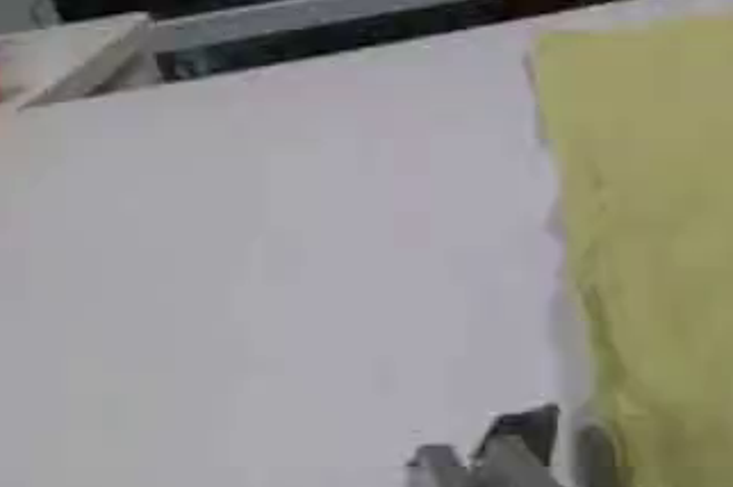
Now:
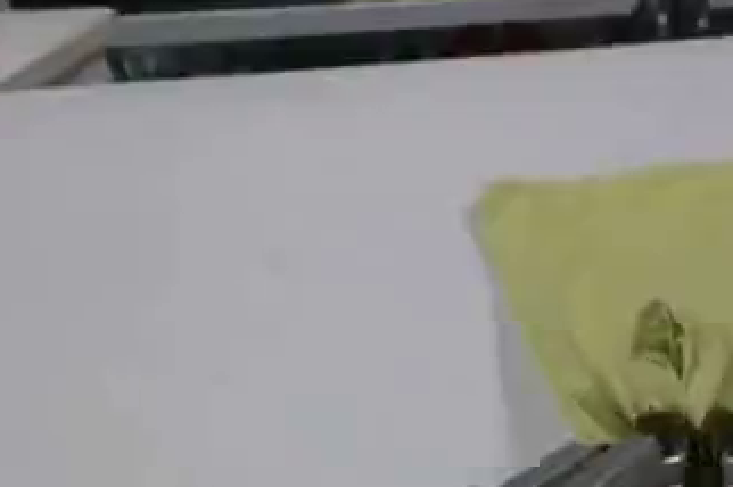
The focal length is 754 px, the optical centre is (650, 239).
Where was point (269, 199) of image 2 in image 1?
[301, 196]
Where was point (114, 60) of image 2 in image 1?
[166, 65]
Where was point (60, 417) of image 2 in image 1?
[71, 470]
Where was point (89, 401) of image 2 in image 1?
[104, 449]
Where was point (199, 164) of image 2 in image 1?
[228, 165]
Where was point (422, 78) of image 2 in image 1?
[460, 49]
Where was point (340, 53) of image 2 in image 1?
[384, 36]
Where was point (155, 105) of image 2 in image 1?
[186, 106]
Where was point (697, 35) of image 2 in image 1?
out of view
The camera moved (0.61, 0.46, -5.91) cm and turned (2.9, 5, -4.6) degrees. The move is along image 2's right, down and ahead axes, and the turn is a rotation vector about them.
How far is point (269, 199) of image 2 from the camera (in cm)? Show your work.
Same point in image 1: (301, 196)
Lens distortion: small
Corrected for the turn = (301, 196) rotated by (-2.9, -5, 4.6) degrees = (222, 201)
Parallax in x = 222 - 269 = -47 px
Pixels from centre = 222 - 650 = -428 px
Depth = (focal length * move right - pixels from centre * move ahead) / parallax = (754 * 0.61 - (-428) * (-5.91)) / (-47) = (459.94 - 2529.48) / (-47) = -2069.54 / (-47) = 44.0 cm
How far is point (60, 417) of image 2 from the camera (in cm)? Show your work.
Same point in image 1: (71, 470)
Lens distortion: too large to triangulate
Depth by eye ≈ 28.8 cm
